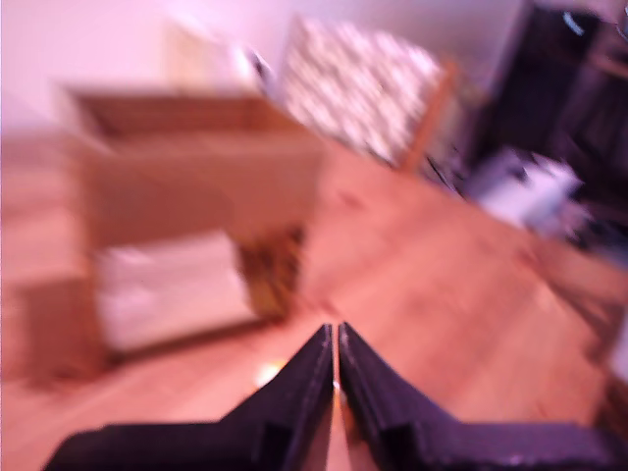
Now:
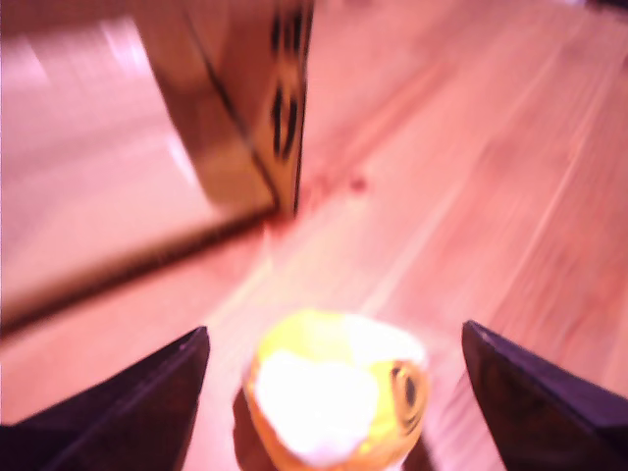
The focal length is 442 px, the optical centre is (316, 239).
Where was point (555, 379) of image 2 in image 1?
on the gripper
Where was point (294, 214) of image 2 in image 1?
[288, 321]
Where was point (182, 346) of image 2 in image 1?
on the gripper
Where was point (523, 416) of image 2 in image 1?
on the gripper
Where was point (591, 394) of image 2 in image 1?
on the gripper
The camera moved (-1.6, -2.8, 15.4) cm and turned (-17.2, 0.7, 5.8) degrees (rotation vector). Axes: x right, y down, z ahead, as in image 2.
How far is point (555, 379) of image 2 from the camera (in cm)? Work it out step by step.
In image 1: it moves with the camera, so can't triangulate
Depth ≈ 9.1 cm
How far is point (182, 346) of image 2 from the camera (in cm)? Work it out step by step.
In image 1: it moves with the camera, so can't triangulate
Depth ≈ 11.2 cm
